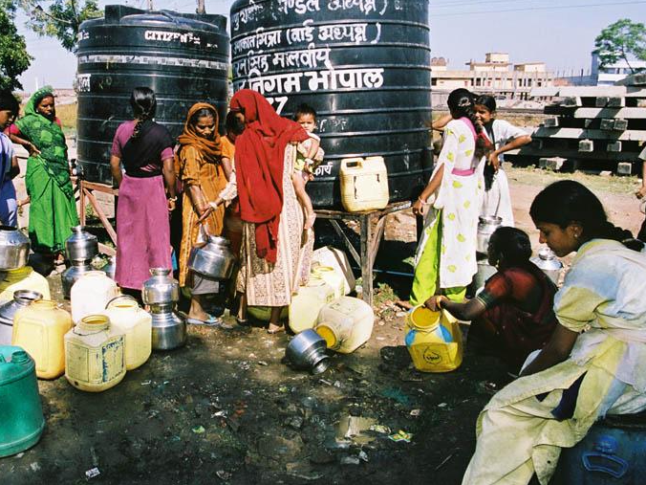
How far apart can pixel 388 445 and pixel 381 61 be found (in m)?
3.03

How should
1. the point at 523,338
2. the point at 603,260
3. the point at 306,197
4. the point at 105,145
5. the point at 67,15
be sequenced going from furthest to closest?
1. the point at 67,15
2. the point at 105,145
3. the point at 306,197
4. the point at 523,338
5. the point at 603,260

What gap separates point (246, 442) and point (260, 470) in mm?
253

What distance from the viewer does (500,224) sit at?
5.21m

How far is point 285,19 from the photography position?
470cm

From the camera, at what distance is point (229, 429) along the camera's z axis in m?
3.22

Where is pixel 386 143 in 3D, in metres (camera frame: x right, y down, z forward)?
(0.53, -0.84, 4.92)

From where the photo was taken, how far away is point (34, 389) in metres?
2.95

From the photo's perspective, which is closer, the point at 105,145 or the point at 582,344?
the point at 582,344

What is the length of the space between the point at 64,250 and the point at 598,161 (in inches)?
443

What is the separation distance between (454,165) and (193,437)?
2826 millimetres

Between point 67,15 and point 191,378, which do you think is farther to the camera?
point 67,15

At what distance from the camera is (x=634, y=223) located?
836cm

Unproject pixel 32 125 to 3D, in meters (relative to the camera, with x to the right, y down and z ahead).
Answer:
(-2.94, -1.18, 5.68)

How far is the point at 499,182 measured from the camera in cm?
529

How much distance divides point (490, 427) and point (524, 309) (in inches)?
51.2

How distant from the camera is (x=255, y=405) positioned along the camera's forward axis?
3.52m

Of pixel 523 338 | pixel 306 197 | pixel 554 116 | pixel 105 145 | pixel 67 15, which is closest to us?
pixel 523 338

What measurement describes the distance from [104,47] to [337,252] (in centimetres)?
311

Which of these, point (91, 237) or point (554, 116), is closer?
point (91, 237)

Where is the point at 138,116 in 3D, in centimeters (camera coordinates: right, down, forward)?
(-151, -103, 461)

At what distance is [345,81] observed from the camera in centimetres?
470

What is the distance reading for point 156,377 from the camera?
3.82 metres
